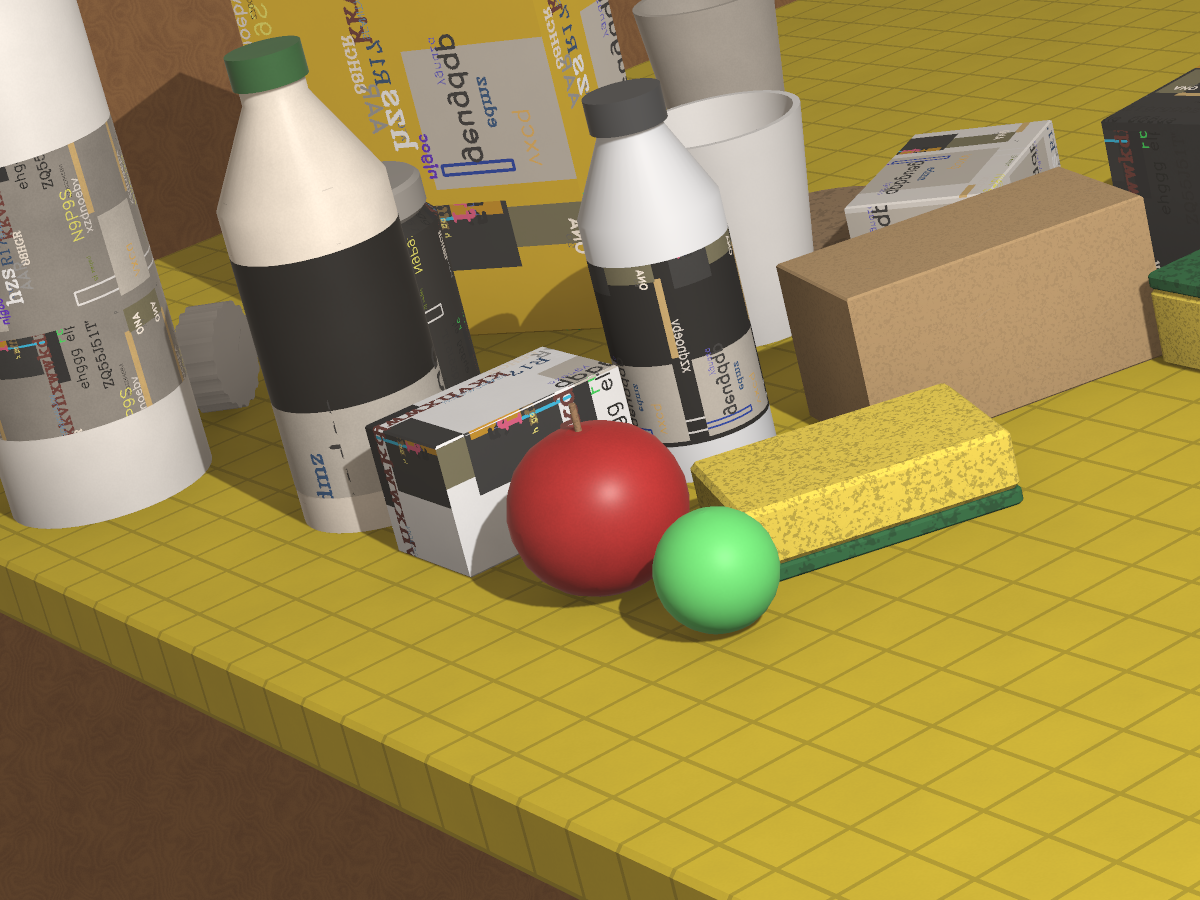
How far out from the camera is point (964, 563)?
3.617 feet

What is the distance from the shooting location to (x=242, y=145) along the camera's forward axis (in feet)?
4.047

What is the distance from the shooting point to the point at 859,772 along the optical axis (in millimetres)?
977

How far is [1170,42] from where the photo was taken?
164.9cm

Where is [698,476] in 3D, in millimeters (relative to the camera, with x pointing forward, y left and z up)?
(1163, -35, -9)

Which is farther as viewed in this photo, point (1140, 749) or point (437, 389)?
point (437, 389)

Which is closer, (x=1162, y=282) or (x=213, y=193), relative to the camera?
(x=1162, y=282)

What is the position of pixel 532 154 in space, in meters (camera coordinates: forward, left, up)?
(1.411, 0.029, 0.128)

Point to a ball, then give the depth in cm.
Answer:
(716, 570), 107.0 cm

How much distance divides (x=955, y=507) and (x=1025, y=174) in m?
0.317

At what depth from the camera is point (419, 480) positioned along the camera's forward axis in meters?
1.198

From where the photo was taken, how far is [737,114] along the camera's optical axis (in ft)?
4.552

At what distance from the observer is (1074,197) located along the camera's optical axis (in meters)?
1.236

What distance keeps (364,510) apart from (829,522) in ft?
0.726

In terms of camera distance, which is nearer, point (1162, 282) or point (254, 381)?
point (1162, 282)

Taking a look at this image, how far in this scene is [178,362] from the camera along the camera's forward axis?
136.7 cm

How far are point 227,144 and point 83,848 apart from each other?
39.6 centimetres

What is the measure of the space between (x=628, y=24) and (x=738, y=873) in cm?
104.7
